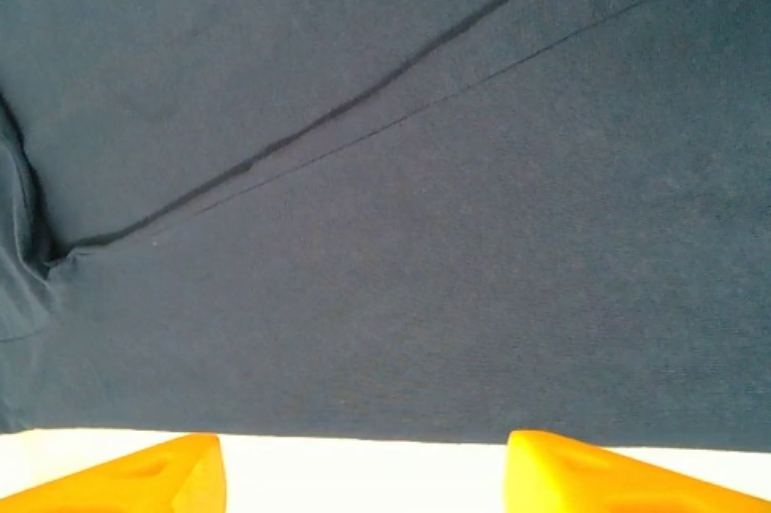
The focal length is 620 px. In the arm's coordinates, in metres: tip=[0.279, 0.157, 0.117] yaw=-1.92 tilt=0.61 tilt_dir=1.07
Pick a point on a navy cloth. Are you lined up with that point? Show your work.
Navy cloth: pixel (466, 144)
Where the gripper would land if it went straight down: (576, 238)
Error right in the image ≈ -0.035 m
Error up in the image ≈ 0.022 m
Image right, in the arm's axes = (cos(yaw), sin(yaw)) = (cos(-1.92), sin(-1.92)) = (-0.342, -0.940)
Image up, in the arm's axes = (-sin(yaw), cos(yaw)) = (0.940, -0.342)
Move = error right × image right + error up × image up = -0.035 × (-0.342, -0.940) + 0.022 × (0.940, -0.342) = (0.033, 0.025) m
Target = tip + move = (0.279, 0.157) + (0.033, 0.025) = (0.312, 0.182) m
Length of the move = √(0.033² + 0.025²) = 0.041 m
Lined up (within 0.02 m)? 0.041 ≥ 0.02, so no
